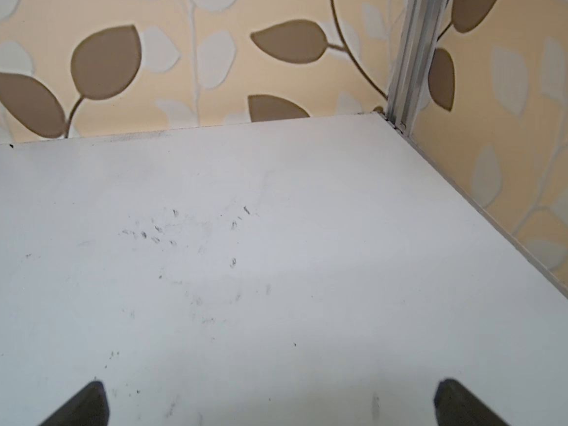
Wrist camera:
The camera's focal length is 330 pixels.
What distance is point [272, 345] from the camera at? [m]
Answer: Point [272, 345] sits about 0.221 m away.
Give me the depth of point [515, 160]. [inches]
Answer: 15.2 in.
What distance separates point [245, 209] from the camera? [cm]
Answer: I'd say 33.5 cm.
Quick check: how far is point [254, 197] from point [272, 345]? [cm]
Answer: 16.6 cm or so.
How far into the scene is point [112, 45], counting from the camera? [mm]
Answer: 423 mm from the camera.
